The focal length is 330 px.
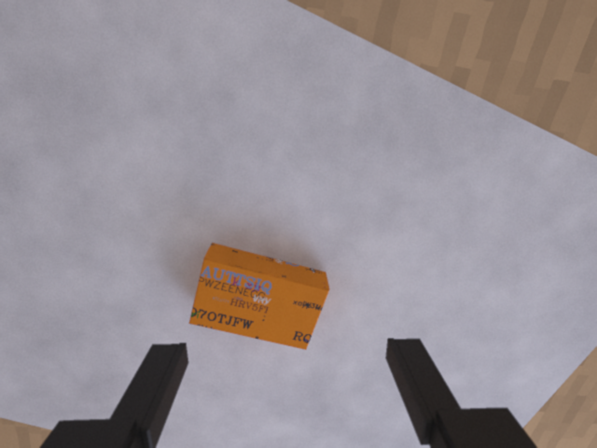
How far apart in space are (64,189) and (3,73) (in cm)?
6.1

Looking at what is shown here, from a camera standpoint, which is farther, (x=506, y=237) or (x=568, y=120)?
(x=506, y=237)

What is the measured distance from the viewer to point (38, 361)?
0.743 ft

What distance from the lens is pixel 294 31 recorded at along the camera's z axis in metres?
0.161

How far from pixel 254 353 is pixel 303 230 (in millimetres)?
97

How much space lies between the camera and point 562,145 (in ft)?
0.607

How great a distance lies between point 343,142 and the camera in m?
0.181

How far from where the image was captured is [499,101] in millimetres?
176

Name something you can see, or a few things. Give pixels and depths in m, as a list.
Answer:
- box (258, 297): 0.189 m

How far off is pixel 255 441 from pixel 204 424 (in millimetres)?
42

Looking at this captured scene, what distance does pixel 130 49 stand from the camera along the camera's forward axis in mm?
162

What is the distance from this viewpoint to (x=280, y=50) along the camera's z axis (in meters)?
0.164

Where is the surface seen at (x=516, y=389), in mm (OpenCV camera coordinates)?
(163, 124, 249)

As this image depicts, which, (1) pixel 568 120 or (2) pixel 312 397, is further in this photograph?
(2) pixel 312 397

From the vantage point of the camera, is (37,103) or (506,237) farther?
(506,237)

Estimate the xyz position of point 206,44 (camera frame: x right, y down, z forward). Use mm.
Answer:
(-45, -87, 162)

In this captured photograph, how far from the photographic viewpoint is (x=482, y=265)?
21.1 cm

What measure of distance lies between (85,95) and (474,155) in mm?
208
